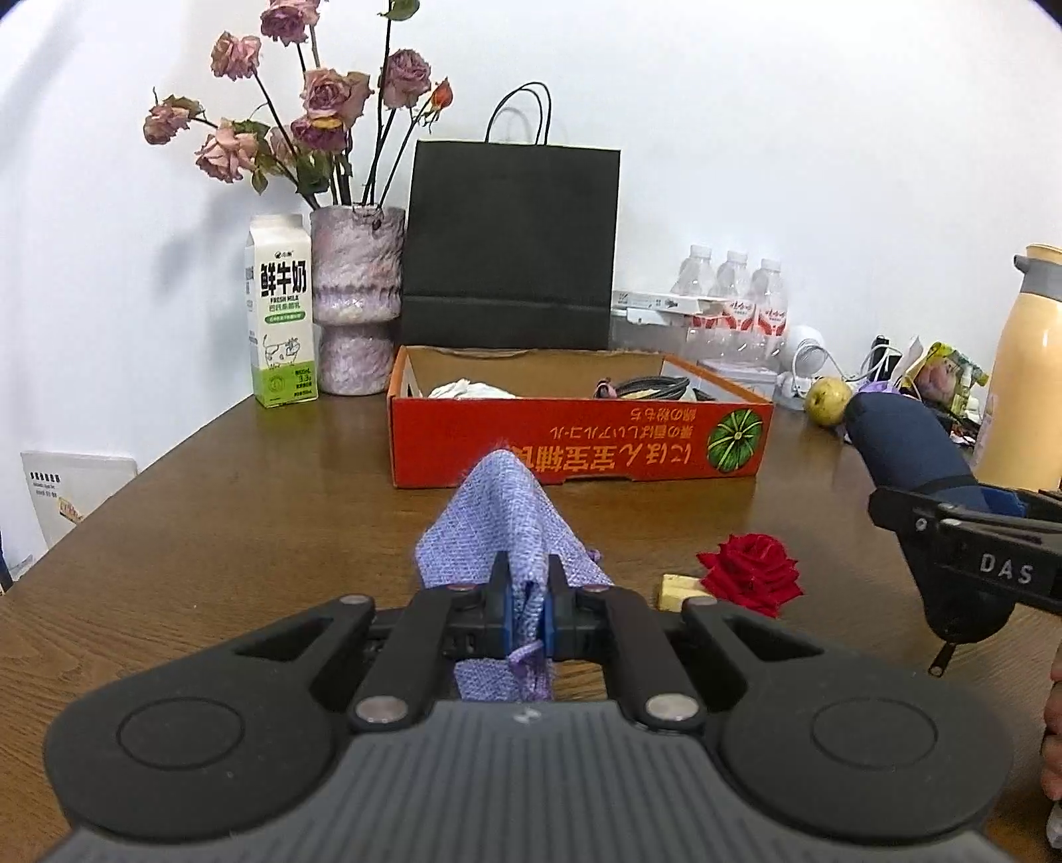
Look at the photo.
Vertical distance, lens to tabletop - 165 millimeters
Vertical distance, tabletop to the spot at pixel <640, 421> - 55 millimeters
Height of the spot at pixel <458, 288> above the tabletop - 136 millimeters
